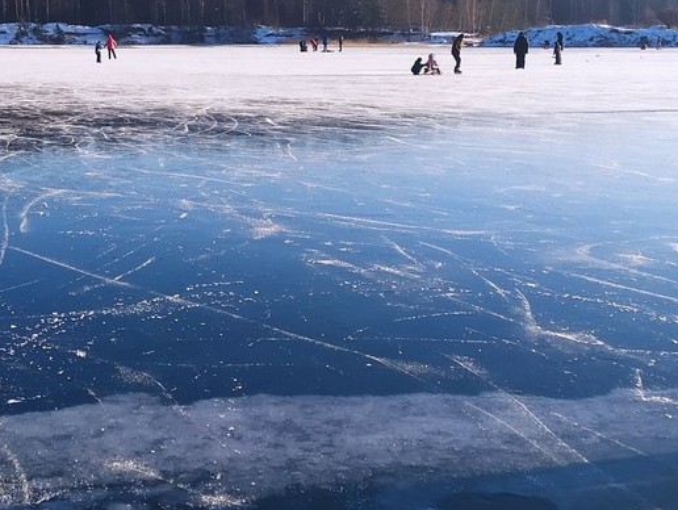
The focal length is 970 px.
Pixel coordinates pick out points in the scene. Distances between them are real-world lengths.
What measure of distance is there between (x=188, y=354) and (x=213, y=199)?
3.89m

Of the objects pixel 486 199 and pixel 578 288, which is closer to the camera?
pixel 578 288

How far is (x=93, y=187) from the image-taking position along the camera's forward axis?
885cm

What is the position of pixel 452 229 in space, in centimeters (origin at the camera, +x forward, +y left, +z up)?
(738, -84, 20)

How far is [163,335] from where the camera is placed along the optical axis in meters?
4.81

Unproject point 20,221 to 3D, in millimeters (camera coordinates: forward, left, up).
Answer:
(7375, 2510, 263)

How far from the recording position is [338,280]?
592 centimetres

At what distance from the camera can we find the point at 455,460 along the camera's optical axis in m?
3.57

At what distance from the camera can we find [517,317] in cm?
527

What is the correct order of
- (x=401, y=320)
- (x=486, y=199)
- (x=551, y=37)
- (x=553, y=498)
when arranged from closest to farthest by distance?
(x=553, y=498) < (x=401, y=320) < (x=486, y=199) < (x=551, y=37)

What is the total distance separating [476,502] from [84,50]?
5729 cm

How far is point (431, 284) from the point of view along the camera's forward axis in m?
5.86

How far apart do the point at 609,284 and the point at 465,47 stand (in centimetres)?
6077

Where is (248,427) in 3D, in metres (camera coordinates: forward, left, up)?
(3.77, 0.36, -0.67)

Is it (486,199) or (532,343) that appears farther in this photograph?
(486,199)

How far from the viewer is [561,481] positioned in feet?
11.2

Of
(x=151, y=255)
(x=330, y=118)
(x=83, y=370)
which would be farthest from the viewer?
(x=330, y=118)

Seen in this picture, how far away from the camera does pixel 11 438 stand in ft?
11.7

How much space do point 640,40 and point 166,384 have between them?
2812 inches

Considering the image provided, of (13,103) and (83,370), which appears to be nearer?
(83,370)

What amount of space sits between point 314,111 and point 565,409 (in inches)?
511

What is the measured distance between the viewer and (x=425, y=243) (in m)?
6.91

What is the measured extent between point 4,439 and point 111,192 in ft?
17.2
